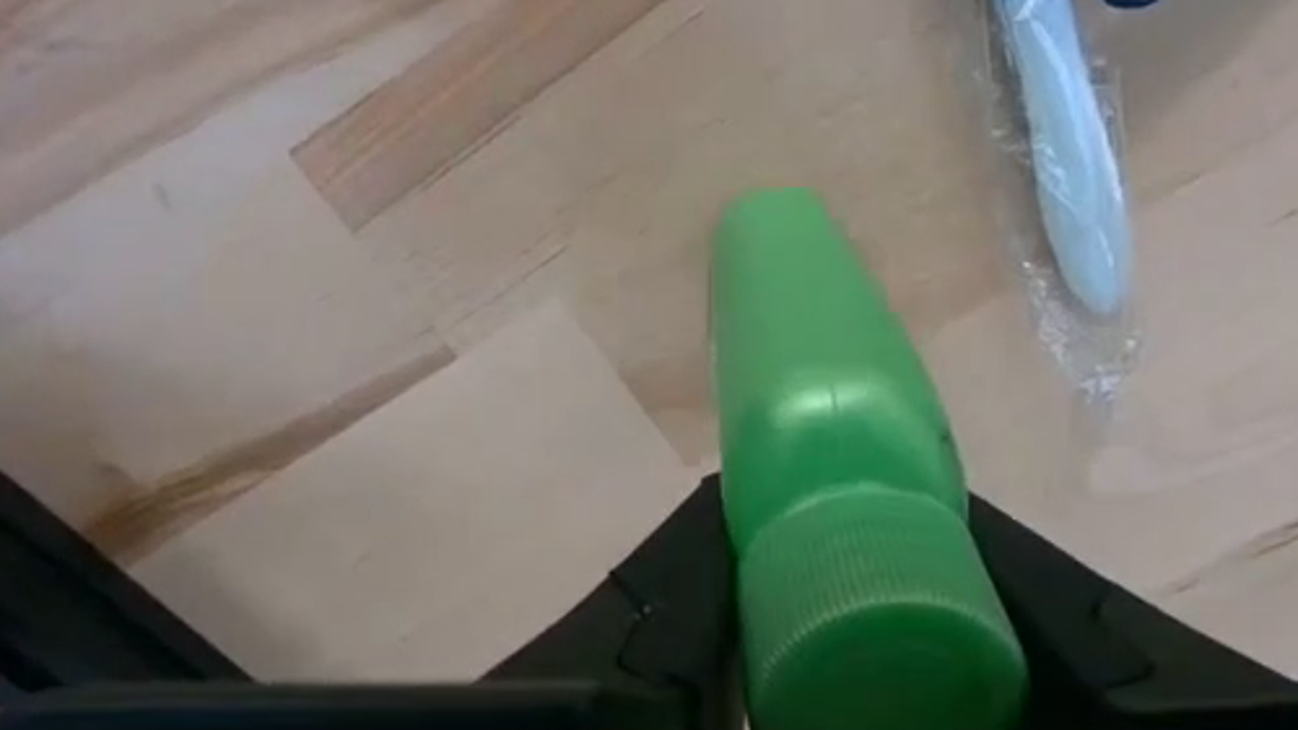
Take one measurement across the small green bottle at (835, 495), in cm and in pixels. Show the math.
Real size ~ 2.4 cm
Endpoints: (725, 509), (965, 480)
Size in the image = sqrt((965 - 725)**2 + (509 - 480)**2) = 242 px
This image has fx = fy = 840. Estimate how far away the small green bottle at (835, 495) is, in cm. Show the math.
Distance = focal length * real size / size in the image = 840 * 2.4 / 242 = 8.3 cm
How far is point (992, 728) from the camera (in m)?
0.068
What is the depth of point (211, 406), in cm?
15.6
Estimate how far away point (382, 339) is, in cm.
15.3
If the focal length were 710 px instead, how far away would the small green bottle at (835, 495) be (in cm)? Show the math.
Distance = focal length * real size / size in the image = 710 * 2.4 / 242 = 7.0 cm
